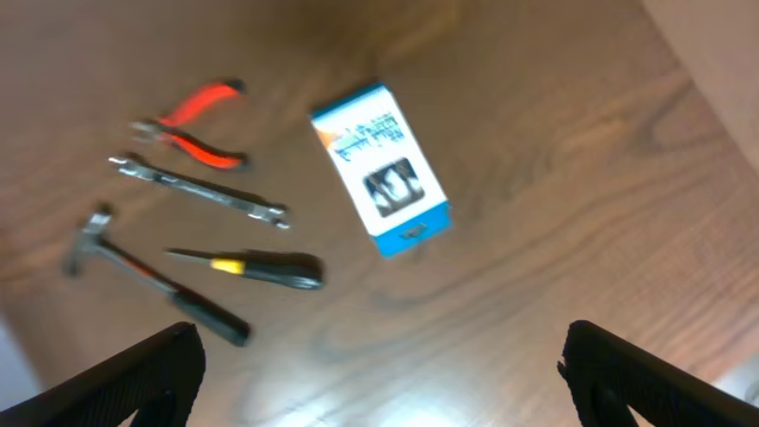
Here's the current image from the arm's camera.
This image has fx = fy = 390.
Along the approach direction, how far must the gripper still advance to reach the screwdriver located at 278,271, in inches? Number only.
8.7
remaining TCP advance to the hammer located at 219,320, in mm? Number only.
202
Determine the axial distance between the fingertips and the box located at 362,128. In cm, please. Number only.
27.7
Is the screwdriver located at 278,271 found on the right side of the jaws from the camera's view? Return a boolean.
False
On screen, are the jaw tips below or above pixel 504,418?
Above
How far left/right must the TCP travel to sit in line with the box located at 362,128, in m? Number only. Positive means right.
-0.014
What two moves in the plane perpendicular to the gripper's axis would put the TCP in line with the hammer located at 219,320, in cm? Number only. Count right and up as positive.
(-14.3, -16.3)
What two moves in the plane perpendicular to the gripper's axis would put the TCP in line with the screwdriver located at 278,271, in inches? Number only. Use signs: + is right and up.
(-3.5, -4.8)
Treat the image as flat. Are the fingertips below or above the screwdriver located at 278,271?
Below
